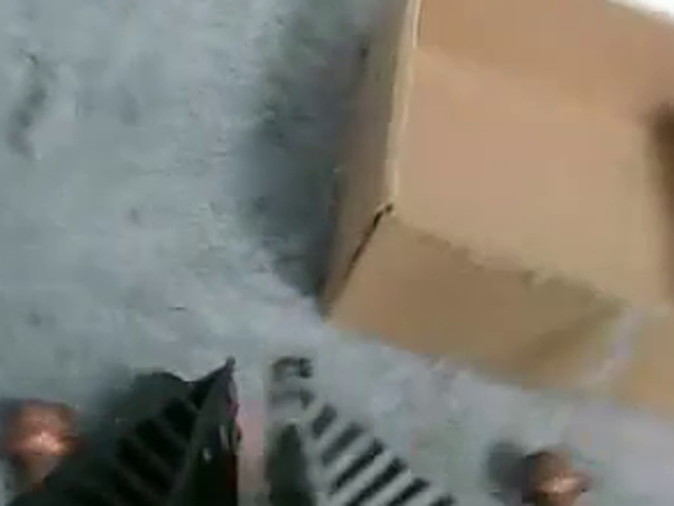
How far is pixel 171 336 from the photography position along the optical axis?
11.15 inches

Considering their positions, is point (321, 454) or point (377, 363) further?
point (377, 363)

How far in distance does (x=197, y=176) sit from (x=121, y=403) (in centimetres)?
8.6

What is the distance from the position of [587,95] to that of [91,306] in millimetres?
224

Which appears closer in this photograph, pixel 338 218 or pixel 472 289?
pixel 472 289

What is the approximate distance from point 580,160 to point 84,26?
0.186 meters

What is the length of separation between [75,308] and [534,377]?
13.4 centimetres

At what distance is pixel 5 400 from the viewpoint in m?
0.255

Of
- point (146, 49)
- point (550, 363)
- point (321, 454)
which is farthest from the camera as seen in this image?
point (146, 49)

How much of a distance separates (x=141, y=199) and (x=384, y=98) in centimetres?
7.9

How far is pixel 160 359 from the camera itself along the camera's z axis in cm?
27.7

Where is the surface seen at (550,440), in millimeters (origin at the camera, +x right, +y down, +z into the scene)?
(62, 54, 305)

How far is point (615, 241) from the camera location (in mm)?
369

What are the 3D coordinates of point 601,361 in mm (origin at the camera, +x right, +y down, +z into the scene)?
(75, 31, 298)

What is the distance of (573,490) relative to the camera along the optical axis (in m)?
0.283

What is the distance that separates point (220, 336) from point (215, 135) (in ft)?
0.259

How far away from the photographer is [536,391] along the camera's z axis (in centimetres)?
31.5

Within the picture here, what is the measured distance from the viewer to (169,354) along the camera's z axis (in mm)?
279

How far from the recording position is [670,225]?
1.262 feet

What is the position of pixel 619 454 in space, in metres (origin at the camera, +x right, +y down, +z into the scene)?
(0.083, 0.059, 0.310)

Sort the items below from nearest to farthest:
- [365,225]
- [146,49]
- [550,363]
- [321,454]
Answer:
[321,454], [365,225], [550,363], [146,49]

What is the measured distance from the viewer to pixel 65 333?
272 millimetres

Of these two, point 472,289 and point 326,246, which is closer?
point 472,289
